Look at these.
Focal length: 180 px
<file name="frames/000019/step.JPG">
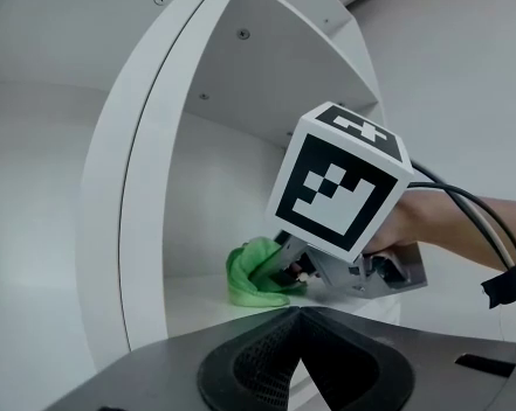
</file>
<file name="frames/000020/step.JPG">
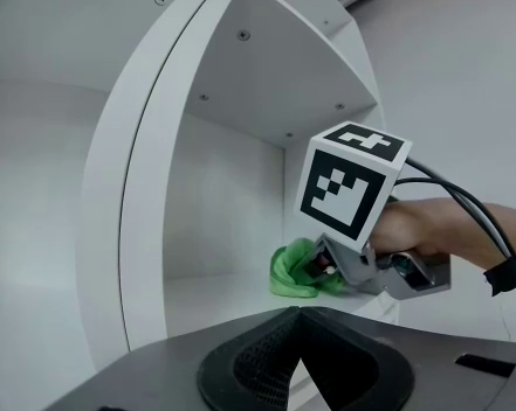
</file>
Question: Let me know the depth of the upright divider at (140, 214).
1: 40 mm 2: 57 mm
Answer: 2

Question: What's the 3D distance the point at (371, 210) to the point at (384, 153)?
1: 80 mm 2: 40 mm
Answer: 2

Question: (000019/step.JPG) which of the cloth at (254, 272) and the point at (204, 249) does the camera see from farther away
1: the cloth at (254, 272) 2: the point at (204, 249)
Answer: 2

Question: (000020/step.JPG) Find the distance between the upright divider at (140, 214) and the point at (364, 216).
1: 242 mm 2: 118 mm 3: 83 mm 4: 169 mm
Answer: 2

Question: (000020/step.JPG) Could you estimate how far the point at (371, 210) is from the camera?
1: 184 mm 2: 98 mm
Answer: 2

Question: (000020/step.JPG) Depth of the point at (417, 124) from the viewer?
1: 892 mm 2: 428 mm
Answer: 2

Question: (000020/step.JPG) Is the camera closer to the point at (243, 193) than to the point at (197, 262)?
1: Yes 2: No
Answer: 2

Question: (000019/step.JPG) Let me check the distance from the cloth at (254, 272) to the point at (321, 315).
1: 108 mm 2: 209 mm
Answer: 1

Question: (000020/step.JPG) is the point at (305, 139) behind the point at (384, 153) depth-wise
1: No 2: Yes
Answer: 2

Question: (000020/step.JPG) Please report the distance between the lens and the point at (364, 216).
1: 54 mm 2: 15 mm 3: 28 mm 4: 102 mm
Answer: 4

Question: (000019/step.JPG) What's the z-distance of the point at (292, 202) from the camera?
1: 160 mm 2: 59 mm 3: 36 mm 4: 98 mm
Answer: 4

